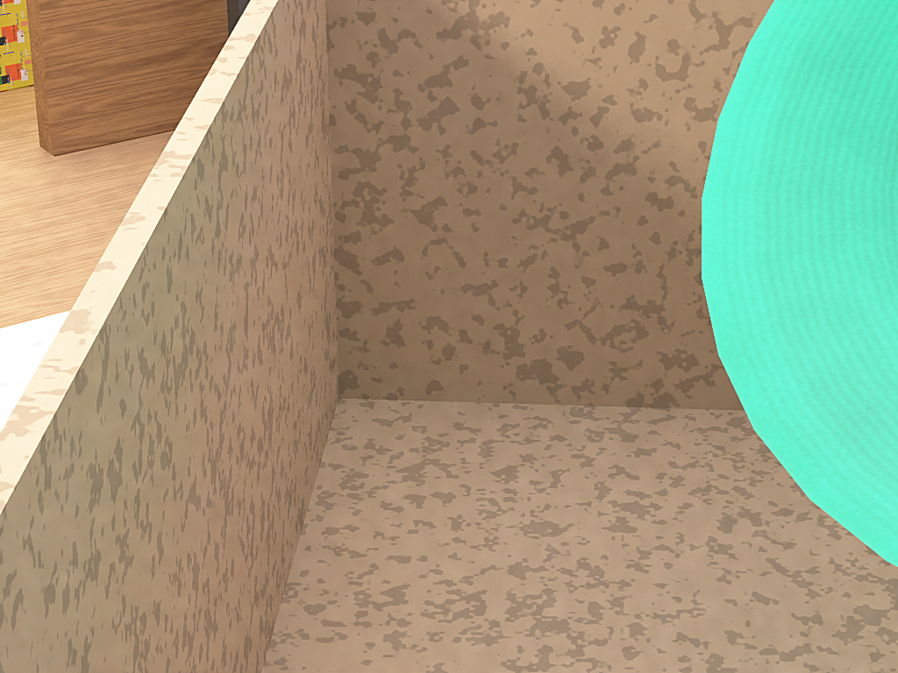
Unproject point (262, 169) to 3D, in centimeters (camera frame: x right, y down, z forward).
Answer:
(-3.4, -3.1, 39.0)

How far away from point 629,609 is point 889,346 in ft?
0.407

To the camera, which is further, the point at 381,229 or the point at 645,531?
the point at 381,229

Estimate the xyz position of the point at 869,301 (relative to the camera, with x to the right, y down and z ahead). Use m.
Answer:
(0.064, -0.005, 0.324)

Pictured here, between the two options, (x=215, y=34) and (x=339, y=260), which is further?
(x=215, y=34)

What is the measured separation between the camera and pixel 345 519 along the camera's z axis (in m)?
0.458

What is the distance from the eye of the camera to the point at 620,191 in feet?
1.578

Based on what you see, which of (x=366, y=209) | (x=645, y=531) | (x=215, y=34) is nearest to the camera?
(x=645, y=531)

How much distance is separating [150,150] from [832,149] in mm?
2960

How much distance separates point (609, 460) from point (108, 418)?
0.221 meters

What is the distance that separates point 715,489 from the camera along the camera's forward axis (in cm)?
46.8

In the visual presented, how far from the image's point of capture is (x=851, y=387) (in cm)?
31.2

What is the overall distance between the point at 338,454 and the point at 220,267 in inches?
5.47

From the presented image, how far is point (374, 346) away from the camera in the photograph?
0.503m

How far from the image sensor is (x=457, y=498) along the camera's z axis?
0.465m

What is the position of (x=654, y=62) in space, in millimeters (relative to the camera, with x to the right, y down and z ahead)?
(45, -60, 467)

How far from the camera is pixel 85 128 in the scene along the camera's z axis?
3.233m

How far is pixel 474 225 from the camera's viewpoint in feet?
1.599

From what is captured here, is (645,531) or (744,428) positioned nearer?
(645,531)

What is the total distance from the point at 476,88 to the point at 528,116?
13mm

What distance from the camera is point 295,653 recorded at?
16.19 inches

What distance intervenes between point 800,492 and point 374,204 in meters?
0.116

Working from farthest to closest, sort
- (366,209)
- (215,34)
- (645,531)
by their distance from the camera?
(215,34) > (366,209) > (645,531)
